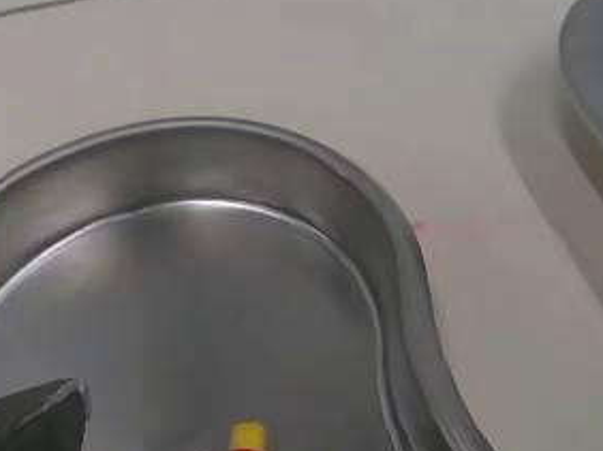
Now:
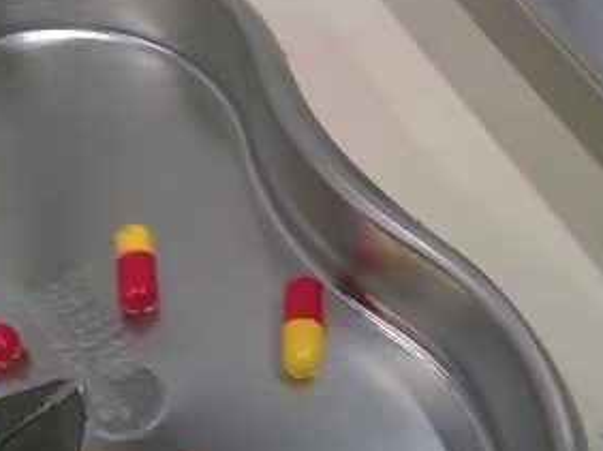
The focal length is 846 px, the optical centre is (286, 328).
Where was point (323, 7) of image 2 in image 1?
[461, 190]
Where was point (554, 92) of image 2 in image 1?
out of view
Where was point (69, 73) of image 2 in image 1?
[216, 241]
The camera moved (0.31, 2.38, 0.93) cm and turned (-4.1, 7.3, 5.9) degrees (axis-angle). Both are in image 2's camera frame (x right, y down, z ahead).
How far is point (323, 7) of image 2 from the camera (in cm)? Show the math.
Same point in image 1: (461, 190)
Lens distortion: small
With the camera's turn undone = (461, 190) rotated by (4.1, -7.3, -5.9) degrees = (335, 118)
Disparity in y = 118 - 7 = 111 px
Pixels from centre = 118 - 328 = -210 px
Depth = (focal length · move down - pixels from centre · move ahead) / disparity = (846 · 2.38 - (-210) · 0.93) / 111 = (2013.48 - (-195.3)) / 111 = 2208.78 / 111 = 19.9 cm
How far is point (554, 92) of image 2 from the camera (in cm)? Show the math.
Same point in image 1: out of view, so can't triangulate
Depth by eye ≈ 18.0 cm
